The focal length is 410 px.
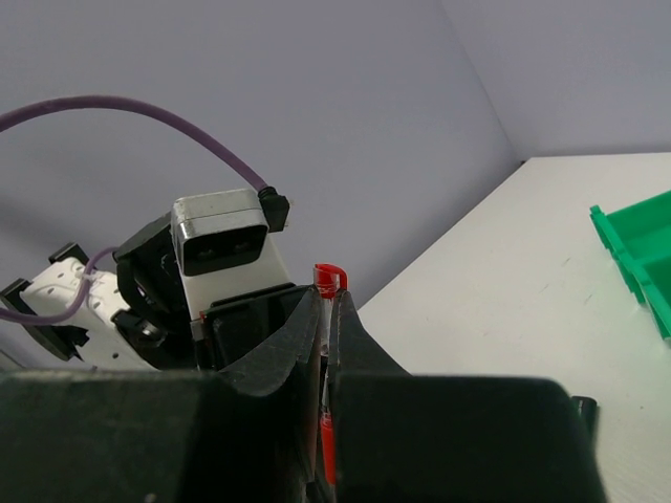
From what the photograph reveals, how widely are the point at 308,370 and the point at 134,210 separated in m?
0.683

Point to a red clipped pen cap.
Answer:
(328, 277)

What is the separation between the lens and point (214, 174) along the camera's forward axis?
71.0cm

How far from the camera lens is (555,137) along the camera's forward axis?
81.8 cm

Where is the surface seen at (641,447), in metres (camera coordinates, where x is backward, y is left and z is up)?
(-0.349, -0.255, -0.171)

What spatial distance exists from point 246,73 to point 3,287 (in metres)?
0.514

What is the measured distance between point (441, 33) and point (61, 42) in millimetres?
674

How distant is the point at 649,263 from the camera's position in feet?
1.283

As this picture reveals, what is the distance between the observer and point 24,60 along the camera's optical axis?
59.1 centimetres

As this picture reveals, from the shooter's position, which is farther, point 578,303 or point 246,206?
point 578,303

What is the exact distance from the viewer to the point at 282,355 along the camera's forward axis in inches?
3.43

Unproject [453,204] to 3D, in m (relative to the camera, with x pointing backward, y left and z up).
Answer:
(-0.910, -0.240, 0.097)

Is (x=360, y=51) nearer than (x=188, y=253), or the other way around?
(x=188, y=253)

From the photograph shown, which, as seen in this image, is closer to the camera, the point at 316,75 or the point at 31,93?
the point at 31,93

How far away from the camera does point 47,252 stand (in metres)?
0.637

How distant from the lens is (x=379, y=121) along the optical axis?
2.672 feet

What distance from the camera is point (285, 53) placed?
72.7cm

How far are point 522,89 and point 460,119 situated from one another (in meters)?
0.133
